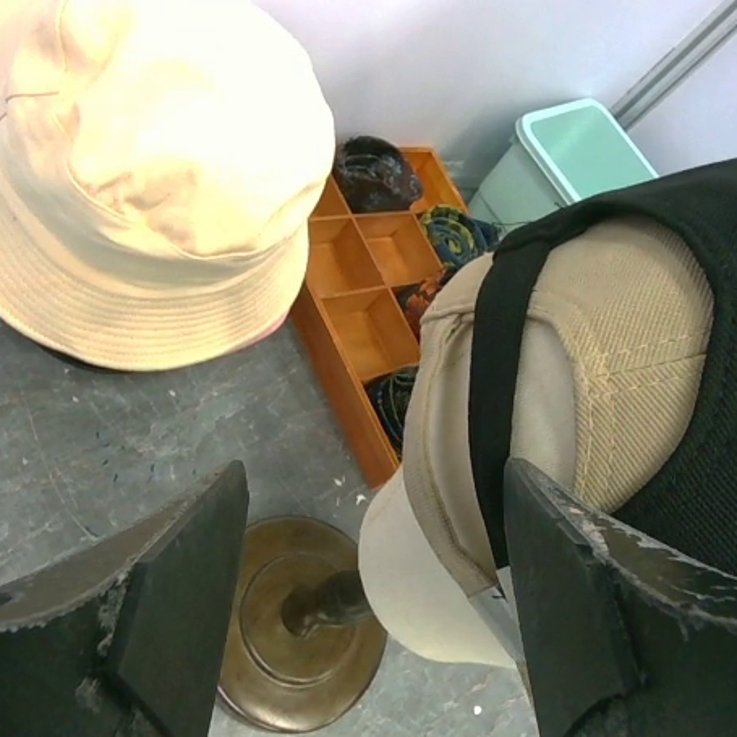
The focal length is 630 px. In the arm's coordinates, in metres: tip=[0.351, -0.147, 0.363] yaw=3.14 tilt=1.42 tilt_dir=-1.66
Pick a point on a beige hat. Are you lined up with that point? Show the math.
Beige hat: at (135, 149)
Where the gripper would land if it went straight down: (124, 648)
Error right in the picture ≈ -0.068 m
Error up in the picture ≈ 0.190 m
Picture right, in the arm's axes = (cos(yaw), sin(yaw)) = (cos(3.14), sin(3.14)) = (-1.000, 0.002)
Picture up, in the arm's axes = (-sin(yaw), cos(yaw)) = (-0.002, -1.000)
Move = error right × picture right + error up × picture up = -0.068 × (-1.000, 0.002) + 0.190 × (-0.002, -1.000) = (0.068, -0.190) m
New position = tip + move = (0.351, -0.147) + (0.068, -0.190) = (0.419, -0.337) m
Length of the move = √(0.068² + (-0.190)²) = 0.202 m
Lined up (within 0.02 m)? 0.202 ≥ 0.02, so no
